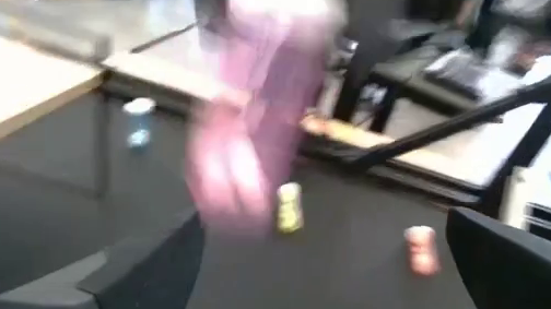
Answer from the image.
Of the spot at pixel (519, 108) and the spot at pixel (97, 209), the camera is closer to the spot at pixel (97, 209).
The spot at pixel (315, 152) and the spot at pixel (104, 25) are 326.0 centimetres apart.
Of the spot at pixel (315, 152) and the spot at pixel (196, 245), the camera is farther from the spot at pixel (315, 152).
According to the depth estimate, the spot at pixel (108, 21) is 333.2 centimetres from the camera.
